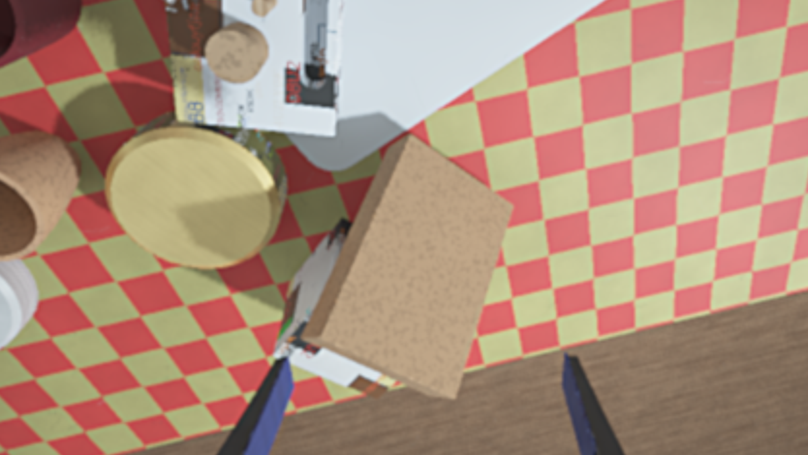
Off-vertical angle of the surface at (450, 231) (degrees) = 40
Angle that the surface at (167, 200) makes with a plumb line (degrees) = 90
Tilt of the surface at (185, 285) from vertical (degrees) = 90
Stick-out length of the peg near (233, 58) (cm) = 1.9
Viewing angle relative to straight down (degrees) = 33
